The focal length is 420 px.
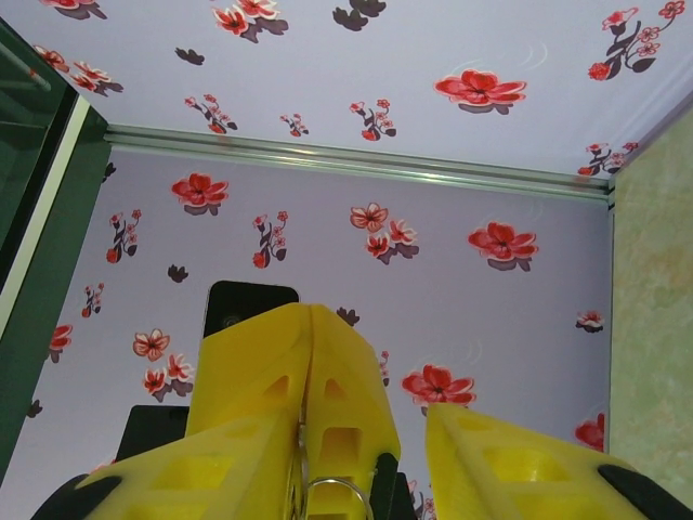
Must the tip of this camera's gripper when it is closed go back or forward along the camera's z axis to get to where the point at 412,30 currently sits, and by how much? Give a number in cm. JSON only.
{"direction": "forward", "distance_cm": 40.7}

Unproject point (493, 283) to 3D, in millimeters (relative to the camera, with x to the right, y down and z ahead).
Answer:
(248, 39, 728)

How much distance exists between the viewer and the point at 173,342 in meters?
0.755

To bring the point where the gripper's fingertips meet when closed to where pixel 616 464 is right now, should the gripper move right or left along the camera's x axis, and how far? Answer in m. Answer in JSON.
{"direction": "right", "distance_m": 0.040}

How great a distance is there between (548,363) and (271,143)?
62.8 cm

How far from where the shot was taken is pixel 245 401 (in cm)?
9.0

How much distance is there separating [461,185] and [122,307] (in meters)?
0.668

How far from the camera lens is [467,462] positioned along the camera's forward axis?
66 millimetres

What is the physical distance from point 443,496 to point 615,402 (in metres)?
0.597

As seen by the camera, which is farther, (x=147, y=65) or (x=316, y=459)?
(x=147, y=65)

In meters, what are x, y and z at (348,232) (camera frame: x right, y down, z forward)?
(-0.003, -0.052, 0.779)

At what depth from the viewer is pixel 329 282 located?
2.487 feet

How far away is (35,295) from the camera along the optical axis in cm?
168.7

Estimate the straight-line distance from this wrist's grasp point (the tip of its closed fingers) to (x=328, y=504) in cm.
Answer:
2.5

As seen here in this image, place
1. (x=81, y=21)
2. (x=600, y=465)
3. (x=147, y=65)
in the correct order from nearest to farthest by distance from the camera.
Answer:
(x=600, y=465) → (x=81, y=21) → (x=147, y=65)

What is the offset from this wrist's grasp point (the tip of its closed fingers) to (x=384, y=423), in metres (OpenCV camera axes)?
(0.006, 0.001, 0.004)

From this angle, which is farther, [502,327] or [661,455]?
[502,327]

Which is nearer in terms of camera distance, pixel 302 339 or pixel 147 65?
pixel 302 339

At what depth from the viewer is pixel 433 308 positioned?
0.727 meters

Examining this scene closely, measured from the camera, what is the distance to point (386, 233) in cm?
77.1

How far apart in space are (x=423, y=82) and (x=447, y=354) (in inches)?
16.76

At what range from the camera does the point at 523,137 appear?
25.75 inches

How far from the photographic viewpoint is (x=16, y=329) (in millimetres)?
1638

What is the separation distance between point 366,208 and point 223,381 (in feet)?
2.315

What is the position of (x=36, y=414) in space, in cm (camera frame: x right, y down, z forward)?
(-55.7, 27.3, 74.2)

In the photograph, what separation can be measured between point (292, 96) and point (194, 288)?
0.385 metres

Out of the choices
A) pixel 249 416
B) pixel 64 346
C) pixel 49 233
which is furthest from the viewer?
pixel 49 233
